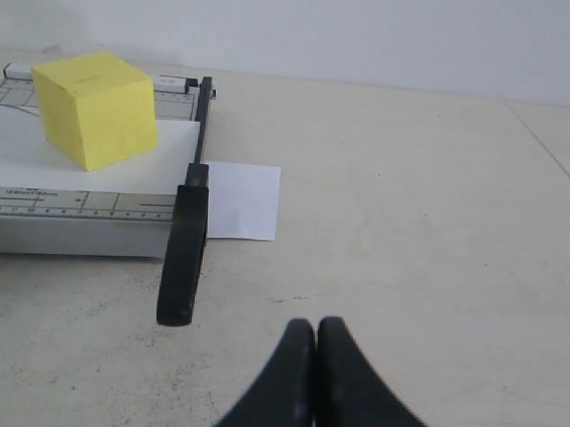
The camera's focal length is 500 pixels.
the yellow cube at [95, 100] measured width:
8.1 cm
